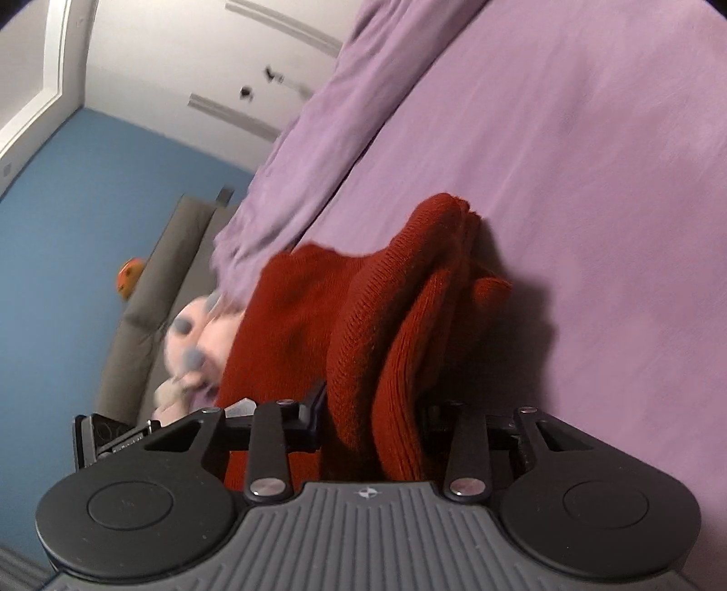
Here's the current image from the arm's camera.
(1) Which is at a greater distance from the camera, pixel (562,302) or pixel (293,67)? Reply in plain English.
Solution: Depth comparison of pixel (562,302) and pixel (293,67): the farther is pixel (293,67).
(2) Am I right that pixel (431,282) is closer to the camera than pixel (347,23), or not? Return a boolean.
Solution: true
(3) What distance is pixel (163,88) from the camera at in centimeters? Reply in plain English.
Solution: The distance between the camera and pixel (163,88) comes out to 168 centimetres.
